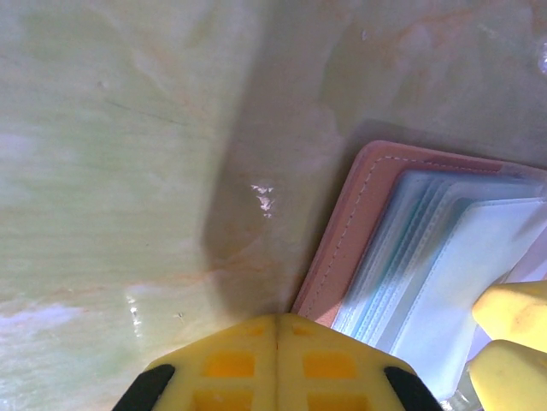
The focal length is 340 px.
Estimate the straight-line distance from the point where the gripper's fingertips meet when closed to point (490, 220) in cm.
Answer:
6.7

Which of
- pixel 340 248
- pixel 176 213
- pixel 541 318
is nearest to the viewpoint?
pixel 176 213

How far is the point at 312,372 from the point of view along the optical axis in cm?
7.1

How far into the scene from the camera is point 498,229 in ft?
0.340

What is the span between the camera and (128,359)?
0.246 ft

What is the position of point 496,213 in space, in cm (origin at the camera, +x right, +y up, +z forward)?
(6.5, -0.2, 9.8)

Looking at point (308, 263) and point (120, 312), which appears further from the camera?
point (308, 263)

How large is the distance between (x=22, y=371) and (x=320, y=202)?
0.069 metres

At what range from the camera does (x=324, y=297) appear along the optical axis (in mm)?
92

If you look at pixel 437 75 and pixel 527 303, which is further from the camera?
pixel 527 303

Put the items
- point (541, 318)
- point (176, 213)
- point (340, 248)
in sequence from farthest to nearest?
point (541, 318) > point (340, 248) > point (176, 213)

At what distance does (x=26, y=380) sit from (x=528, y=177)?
153 millimetres

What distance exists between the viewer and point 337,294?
3.71 inches

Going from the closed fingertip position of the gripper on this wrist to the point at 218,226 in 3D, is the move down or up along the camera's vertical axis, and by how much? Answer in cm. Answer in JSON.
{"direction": "up", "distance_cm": 2.5}

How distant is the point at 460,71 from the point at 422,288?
0.200ft

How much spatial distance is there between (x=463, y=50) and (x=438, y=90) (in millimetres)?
10

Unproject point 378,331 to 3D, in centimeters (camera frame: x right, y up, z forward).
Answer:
(3.3, -4.0, 10.6)

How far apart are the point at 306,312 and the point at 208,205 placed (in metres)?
0.046

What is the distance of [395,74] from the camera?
71 mm

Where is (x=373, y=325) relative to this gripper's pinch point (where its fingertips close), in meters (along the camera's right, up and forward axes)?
(0.030, -0.008, 0.009)

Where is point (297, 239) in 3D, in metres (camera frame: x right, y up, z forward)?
(0.006, -0.008, 0.082)

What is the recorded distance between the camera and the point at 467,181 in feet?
0.287

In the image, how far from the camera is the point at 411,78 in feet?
0.242

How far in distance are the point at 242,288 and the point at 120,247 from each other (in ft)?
0.103

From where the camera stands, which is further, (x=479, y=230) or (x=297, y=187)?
(x=479, y=230)

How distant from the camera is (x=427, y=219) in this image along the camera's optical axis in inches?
3.42

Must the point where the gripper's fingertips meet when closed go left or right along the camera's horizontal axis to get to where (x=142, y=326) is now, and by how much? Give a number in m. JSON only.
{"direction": "left", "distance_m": 0.029}
